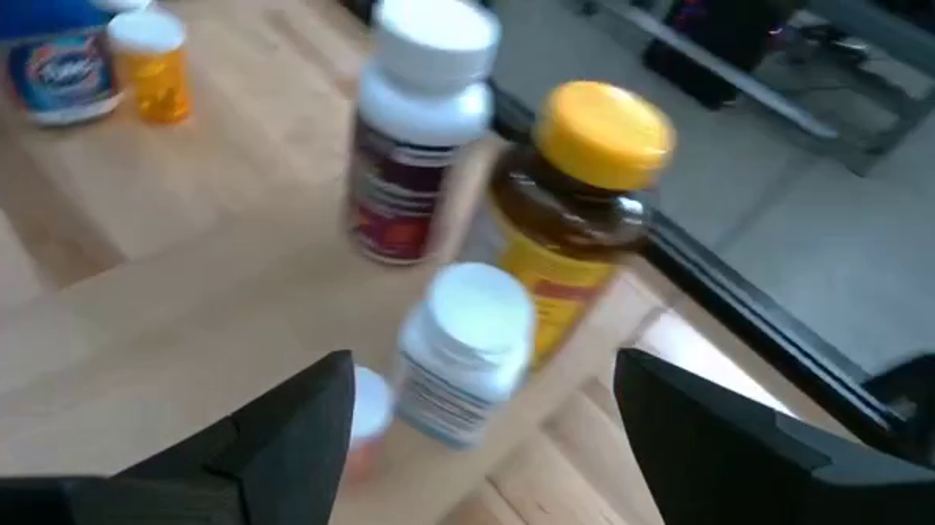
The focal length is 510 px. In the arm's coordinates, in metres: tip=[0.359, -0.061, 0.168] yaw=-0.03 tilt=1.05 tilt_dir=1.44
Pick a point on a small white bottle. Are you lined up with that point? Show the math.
Small white bottle: at (468, 331)
Where the gripper would land if lowered vertically: (414, 523)
Gap right in the picture ≈ 0.007 m
Gap up in the picture ≈ 0.044 m
Picture right, in the arm's axes = (cos(yaw), sin(yaw)) = (cos(-0.03), sin(-0.03)) = (1.000, -0.030)
Picture up, in the arm's axes = (-sin(yaw), cos(yaw)) = (0.030, 1.000)
Move = gap right × picture right + gap up × picture up = 0.007 × (1.000, -0.030) + 0.044 × (0.030, 1.000) = (0.008, 0.044) m
Goal = tip + move = (0.359, -0.061) + (0.008, 0.044) = (0.367, -0.017) m
Length of the move = √(0.008² + 0.044²) = 0.045 m
Lined up (within 0.02 m)? 0.045 ≥ 0.02, so no
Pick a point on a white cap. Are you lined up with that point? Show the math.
White cap: at (436, 33)
Where the gripper would land if lowered vertically: (414, 523)
Gap right in the picture ≈ -0.014 m (measured in the arm's xy plane; from this camera angle, the point appears right of the landing spot)
Gap up in the picture ≈ 0.150 m
Picture right, in the arm's axes = (cos(yaw), sin(yaw)) = (cos(-0.03), sin(-0.03)) = (1.000, -0.030)
Picture up, in the arm's axes = (-sin(yaw), cos(yaw)) = (0.030, 1.000)
Move = gap right × picture right + gap up × picture up = -0.014 × (1.000, -0.030) + 0.150 × (0.030, 1.000) = (-0.010, 0.150) m
Goal = tip + move = (0.359, -0.061) + (-0.010, 0.150) = (0.349, 0.089) m
Length of the move = √((-0.010)² + 0.150²) = 0.150 m
Lined up (within 0.02 m)? 0.150 ≥ 0.02, so no
